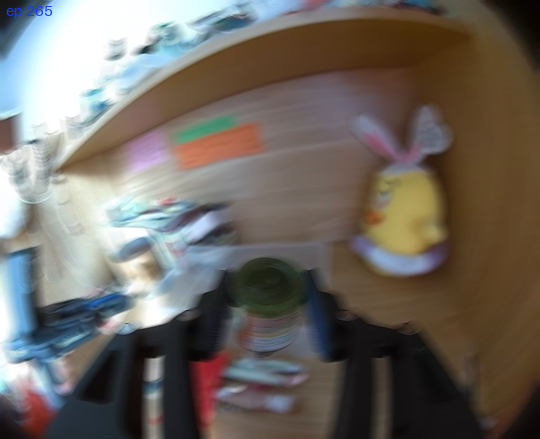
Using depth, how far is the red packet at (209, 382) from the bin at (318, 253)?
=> ~24.1 cm.
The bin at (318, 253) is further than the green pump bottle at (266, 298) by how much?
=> ~22.1 cm.
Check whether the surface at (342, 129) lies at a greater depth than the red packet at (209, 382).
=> Yes.
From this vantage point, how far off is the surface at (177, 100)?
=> ~27.0 cm.
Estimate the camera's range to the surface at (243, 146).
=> ~39.8 cm.
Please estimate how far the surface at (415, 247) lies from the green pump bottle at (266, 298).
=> ~24.2 cm.
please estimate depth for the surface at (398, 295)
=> ~26.3 cm.
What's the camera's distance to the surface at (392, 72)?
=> ~25.0 cm.
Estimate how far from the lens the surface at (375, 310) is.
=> ~25.4 cm.
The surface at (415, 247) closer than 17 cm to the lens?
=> No.
